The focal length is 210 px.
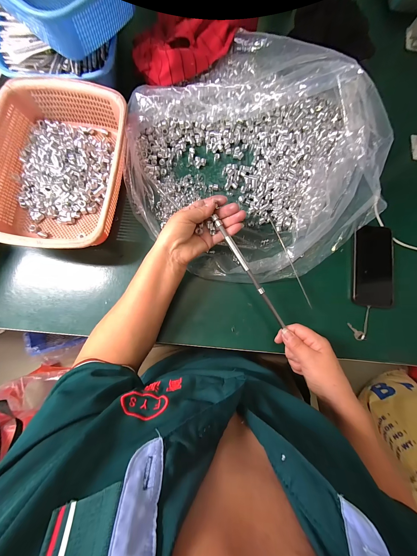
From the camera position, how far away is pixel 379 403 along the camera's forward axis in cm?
90.1

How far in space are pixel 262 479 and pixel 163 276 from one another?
0.25 metres

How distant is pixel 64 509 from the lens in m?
0.12

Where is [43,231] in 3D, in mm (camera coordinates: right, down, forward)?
(-305, -86, 384)

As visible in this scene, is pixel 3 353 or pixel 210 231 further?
pixel 3 353

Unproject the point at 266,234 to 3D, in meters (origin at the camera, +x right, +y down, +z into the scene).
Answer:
(0.115, -0.087, 0.414)

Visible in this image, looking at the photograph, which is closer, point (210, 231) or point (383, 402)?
point (210, 231)

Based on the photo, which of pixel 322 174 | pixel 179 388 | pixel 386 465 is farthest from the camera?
pixel 322 174

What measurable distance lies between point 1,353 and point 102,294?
114.7 centimetres

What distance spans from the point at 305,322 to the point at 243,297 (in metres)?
0.13

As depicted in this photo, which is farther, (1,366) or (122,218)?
(1,366)

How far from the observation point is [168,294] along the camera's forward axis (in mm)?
333

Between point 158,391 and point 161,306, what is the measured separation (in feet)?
0.42

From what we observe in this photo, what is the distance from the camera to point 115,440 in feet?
0.57

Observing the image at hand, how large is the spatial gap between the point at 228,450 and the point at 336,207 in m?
0.43

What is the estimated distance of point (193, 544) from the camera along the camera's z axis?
12.3 cm

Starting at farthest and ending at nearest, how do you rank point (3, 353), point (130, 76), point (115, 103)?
point (3, 353), point (130, 76), point (115, 103)

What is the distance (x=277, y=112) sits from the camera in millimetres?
413

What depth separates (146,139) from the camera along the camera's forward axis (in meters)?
0.41

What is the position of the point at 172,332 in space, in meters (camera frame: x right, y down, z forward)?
(-0.065, 0.098, 0.378)

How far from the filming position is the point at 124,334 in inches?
11.87

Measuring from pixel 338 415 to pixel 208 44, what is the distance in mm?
666

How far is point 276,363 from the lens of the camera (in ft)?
1.63
